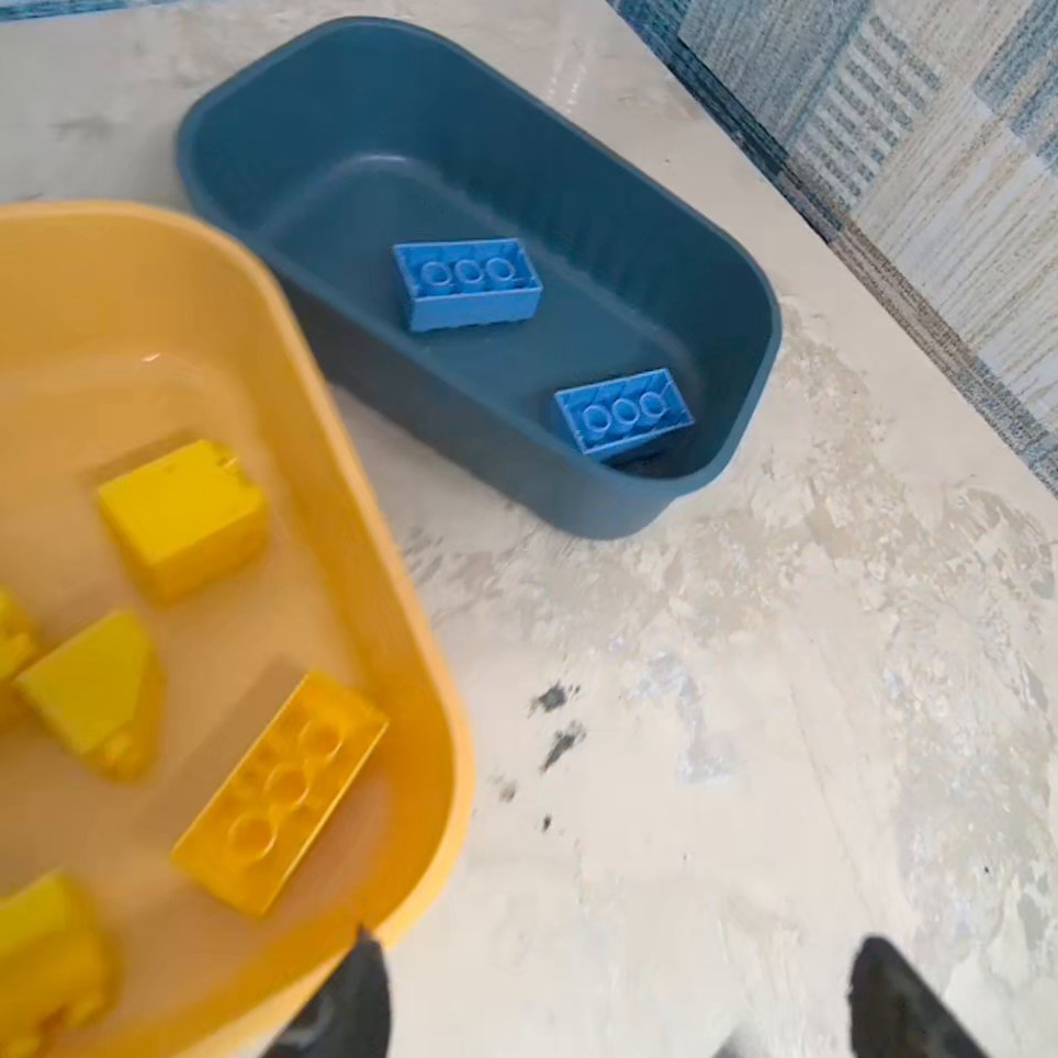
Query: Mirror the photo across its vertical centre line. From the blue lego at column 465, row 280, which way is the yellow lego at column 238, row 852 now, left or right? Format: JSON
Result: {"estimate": "right"}
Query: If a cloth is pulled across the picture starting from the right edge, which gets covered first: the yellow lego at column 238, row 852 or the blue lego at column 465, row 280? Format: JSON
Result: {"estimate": "the blue lego"}
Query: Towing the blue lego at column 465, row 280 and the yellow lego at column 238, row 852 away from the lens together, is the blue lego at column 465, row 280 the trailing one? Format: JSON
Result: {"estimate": "no"}
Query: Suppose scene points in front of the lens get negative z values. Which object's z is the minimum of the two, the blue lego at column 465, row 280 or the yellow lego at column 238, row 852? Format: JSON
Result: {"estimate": "the blue lego"}
